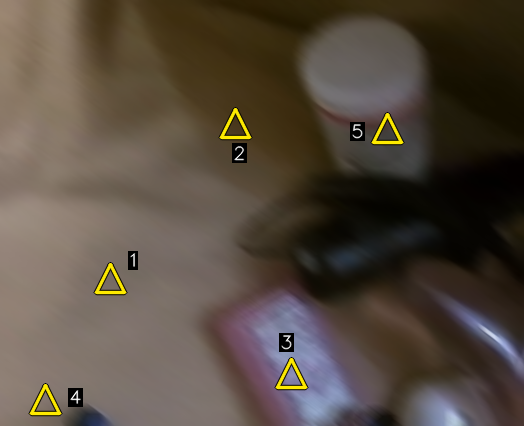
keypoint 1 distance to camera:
0.109 meters.
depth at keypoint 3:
0.111 meters.
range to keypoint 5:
0.097 meters.
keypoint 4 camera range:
0.102 meters.
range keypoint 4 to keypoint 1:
0.033 meters.
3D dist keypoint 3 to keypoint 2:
0.062 meters.
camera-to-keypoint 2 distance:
0.119 meters.
